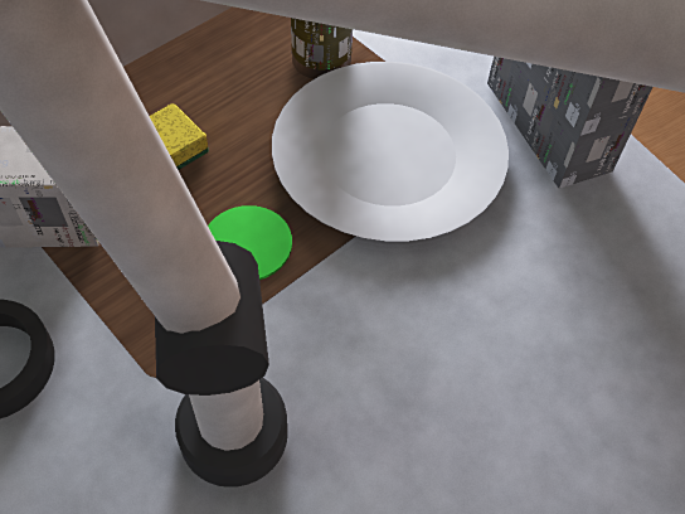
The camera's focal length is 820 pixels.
### What is the direct line distance between the coaster at x=256, y=236 and the plate at x=389, y=151 in meters? Just the number.
0.169

### Could you check if the coaster at x=256, y=236 is closer to the camera than 0.5 m? (Y/N)
N.

### What distance is the spot at x=282, y=247 from the camera at in meters? Just the number.
0.770

### What's the distance to the plate at x=389, y=151 from the camera position in meters? Just the number.
0.839

### Tell me the distance between the spot at x=145, y=85 and the spot at x=282, y=247. I need it in meters. Just the number.
0.267

### Tell me how far into the scene the spot at x=532, y=142 sits, measured from the camera. I need it in meters. Just the number.
0.847

